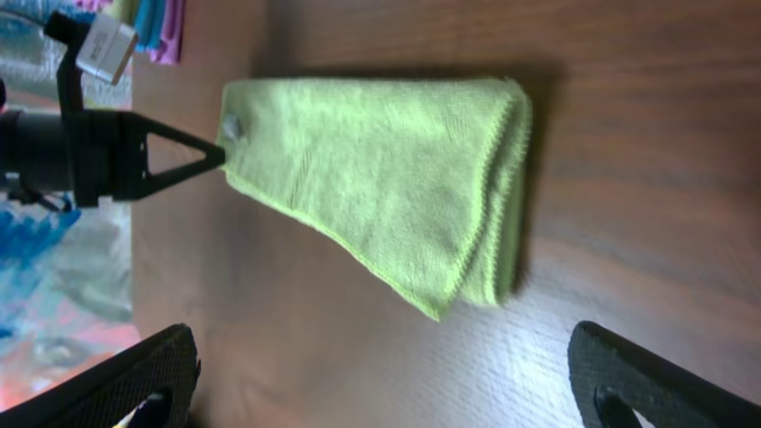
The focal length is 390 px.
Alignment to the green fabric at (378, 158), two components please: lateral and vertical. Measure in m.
0.000 m right / 0.009 m up
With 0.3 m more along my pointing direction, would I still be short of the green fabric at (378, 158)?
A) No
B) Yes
A)
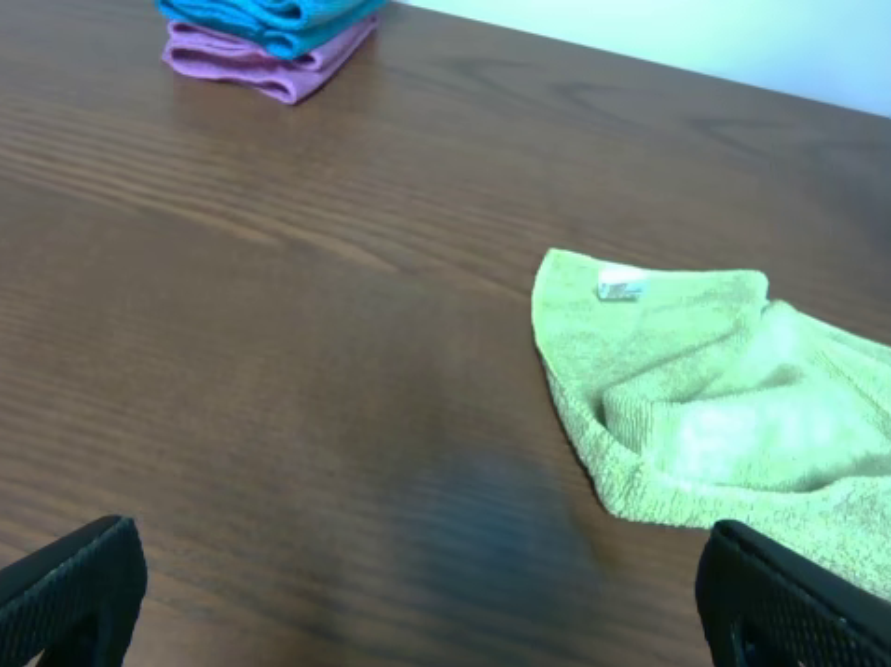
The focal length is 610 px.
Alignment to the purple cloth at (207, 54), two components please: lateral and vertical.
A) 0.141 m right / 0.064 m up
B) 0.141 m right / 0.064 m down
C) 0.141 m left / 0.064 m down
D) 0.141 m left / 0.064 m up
D)
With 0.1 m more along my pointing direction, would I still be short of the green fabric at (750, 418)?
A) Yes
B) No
A)
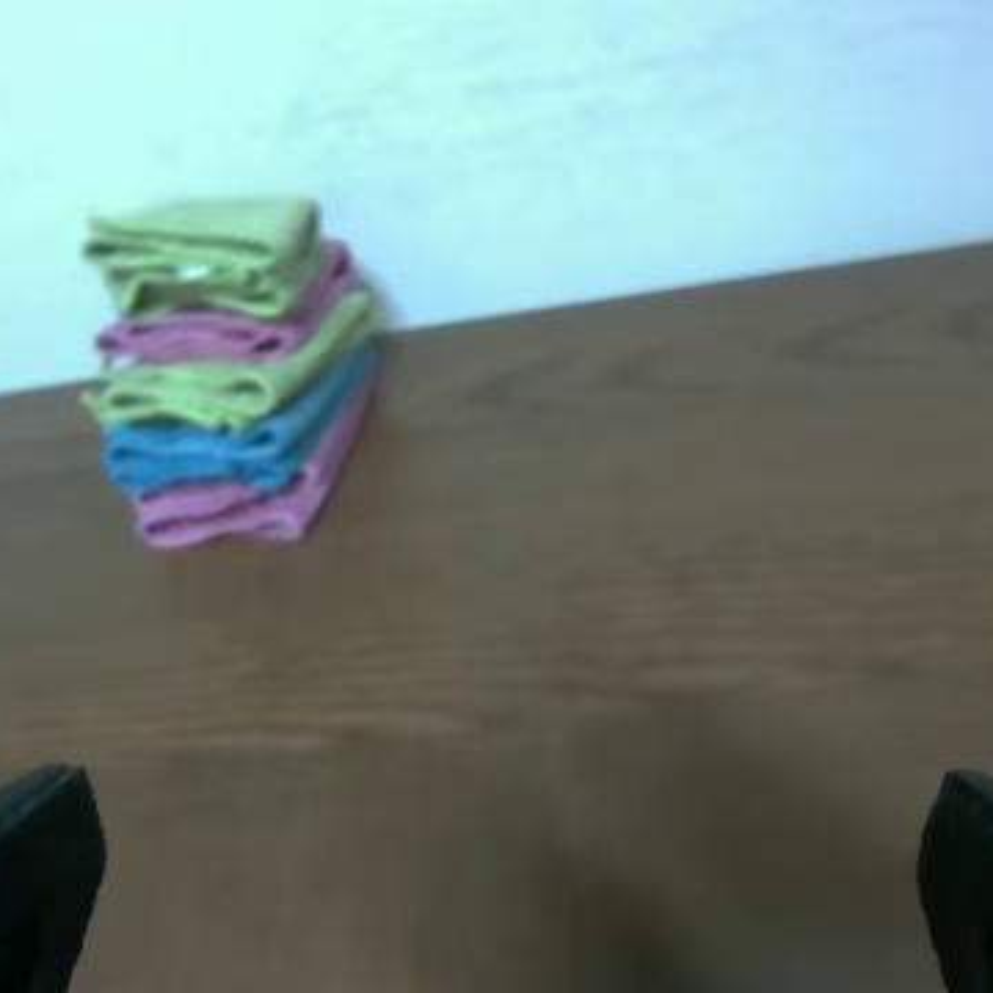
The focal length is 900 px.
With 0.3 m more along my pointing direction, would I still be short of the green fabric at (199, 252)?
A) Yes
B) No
A)
